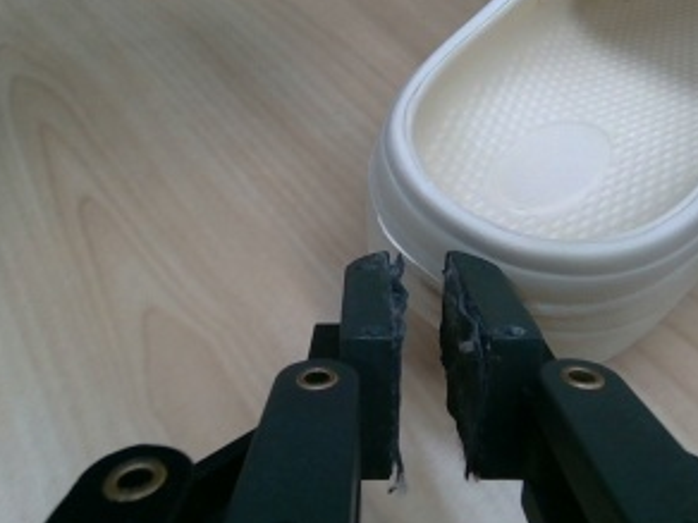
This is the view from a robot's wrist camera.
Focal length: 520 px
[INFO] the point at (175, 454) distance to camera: 2.4 in.
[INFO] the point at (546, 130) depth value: 6.4 in.
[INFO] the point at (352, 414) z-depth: 2.5 in.
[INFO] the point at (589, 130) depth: 6.3 in.
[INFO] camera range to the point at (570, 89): 6.7 in.
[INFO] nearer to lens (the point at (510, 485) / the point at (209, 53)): The point at (510, 485).
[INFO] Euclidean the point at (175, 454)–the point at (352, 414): 0.8 in.
